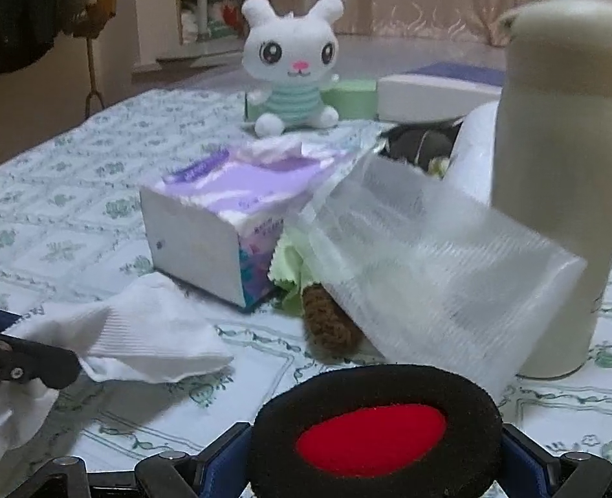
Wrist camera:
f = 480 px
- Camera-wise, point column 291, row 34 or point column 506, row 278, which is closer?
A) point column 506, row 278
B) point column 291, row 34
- A
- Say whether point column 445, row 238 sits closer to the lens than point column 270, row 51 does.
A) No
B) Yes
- B
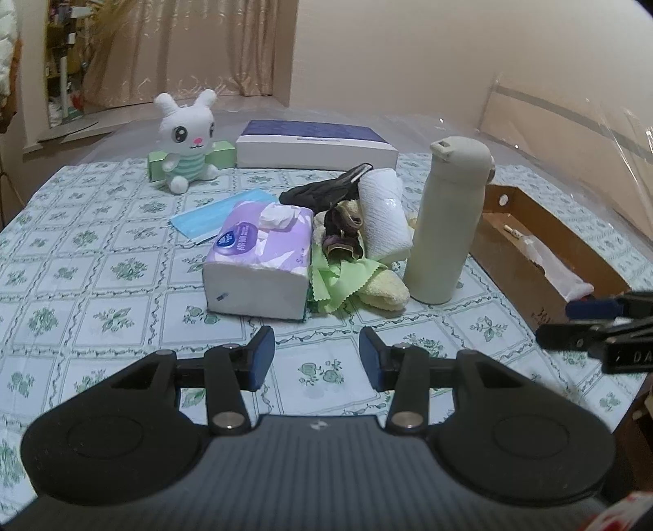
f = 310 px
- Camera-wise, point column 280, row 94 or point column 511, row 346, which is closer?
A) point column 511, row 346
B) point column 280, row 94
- A
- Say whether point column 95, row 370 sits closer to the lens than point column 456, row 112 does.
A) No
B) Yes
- B
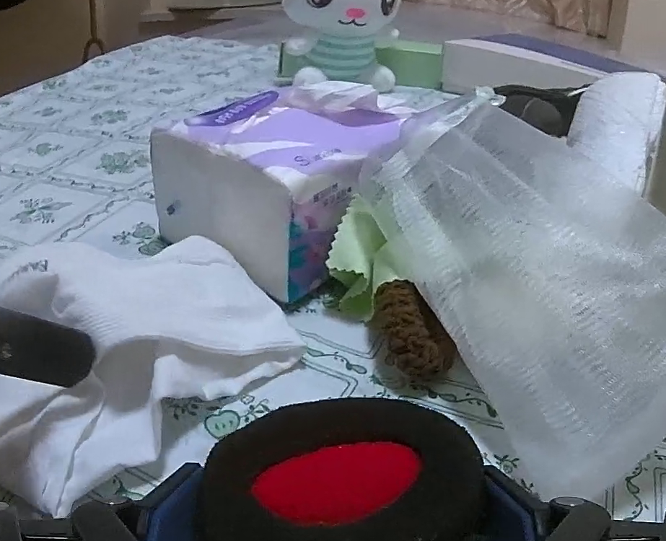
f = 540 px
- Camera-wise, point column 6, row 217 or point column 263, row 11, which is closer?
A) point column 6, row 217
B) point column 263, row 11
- A
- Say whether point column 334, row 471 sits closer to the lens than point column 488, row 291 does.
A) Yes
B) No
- A
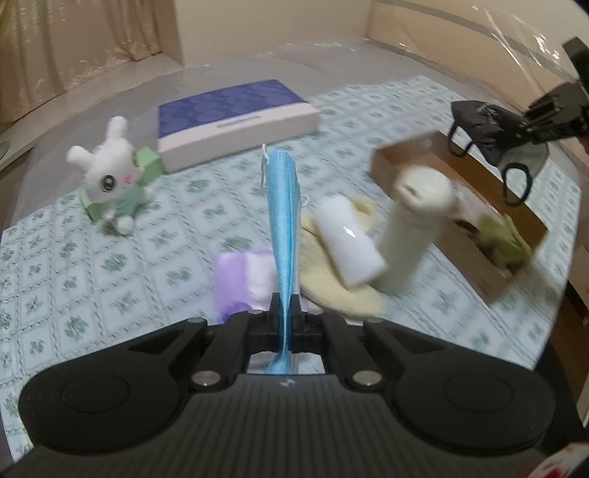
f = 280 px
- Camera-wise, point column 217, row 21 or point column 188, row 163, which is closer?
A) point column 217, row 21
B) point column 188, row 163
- B
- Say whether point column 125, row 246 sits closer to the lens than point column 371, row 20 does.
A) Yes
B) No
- A
